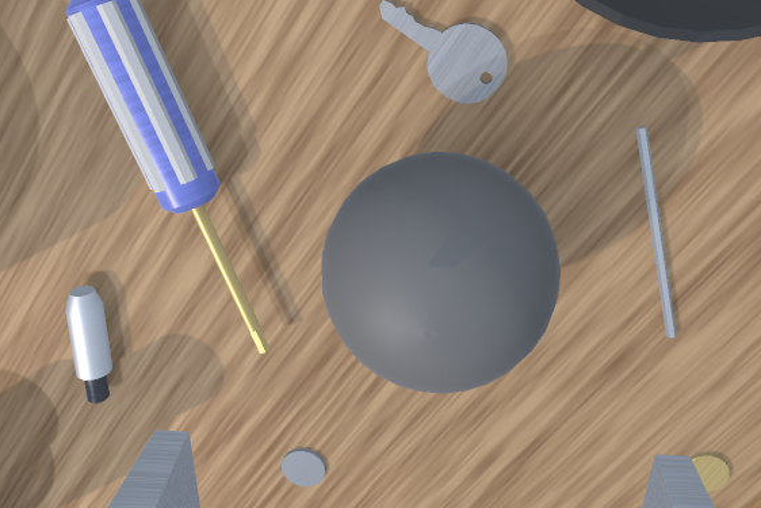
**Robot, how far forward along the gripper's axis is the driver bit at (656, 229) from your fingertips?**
115 millimetres

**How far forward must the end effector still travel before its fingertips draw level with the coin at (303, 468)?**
113 millimetres

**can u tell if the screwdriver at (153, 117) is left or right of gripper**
Left

